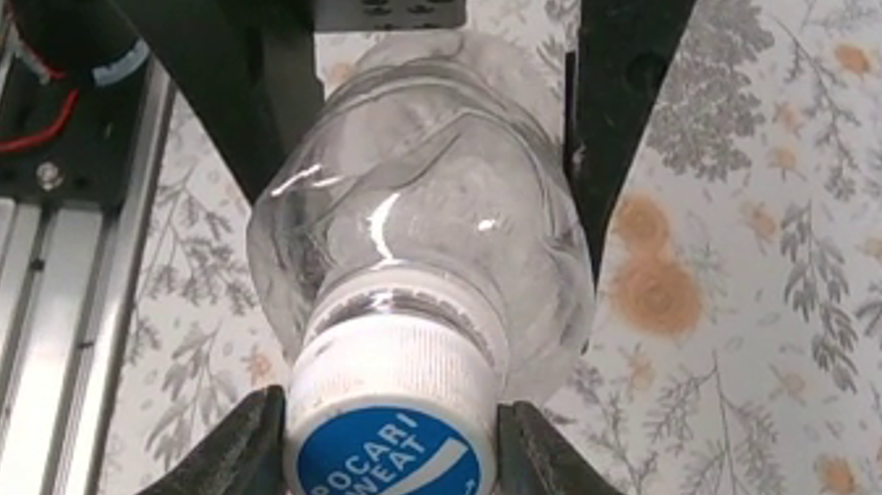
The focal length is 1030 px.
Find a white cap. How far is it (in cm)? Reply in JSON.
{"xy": [388, 457], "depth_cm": 13.6}
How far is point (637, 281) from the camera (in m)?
0.519
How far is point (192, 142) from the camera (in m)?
0.530
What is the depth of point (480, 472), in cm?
13.9
